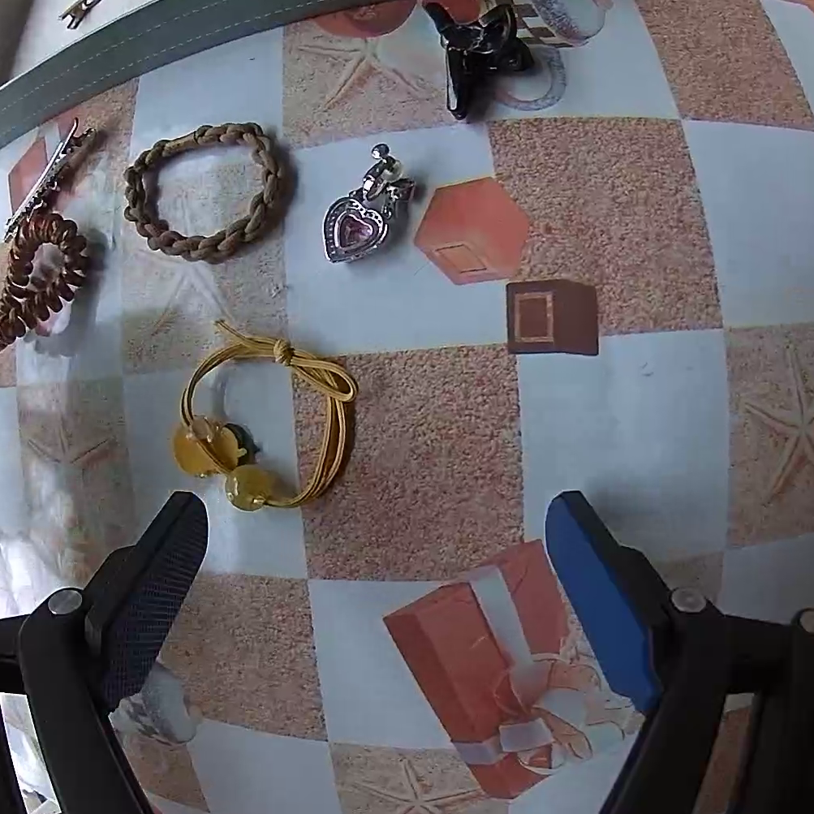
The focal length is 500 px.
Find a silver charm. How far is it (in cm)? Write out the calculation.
Location: (358, 225)
Endpoints: (330, 261), (399, 167)
Apparent size = sqrt((399 - 330)^2 + (261 - 167)^2) = 117 px
Actual size: about 3.3 cm
Depth = focal length * actual size / apparent size = 500 * 3.3 / 117 = 14.1 cm
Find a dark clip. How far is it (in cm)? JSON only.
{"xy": [484, 45], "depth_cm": 11.7}
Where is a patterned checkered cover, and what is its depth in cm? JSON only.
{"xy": [705, 163], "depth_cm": 11.9}
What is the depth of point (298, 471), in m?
0.143
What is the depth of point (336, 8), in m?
0.142
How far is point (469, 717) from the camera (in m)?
0.129
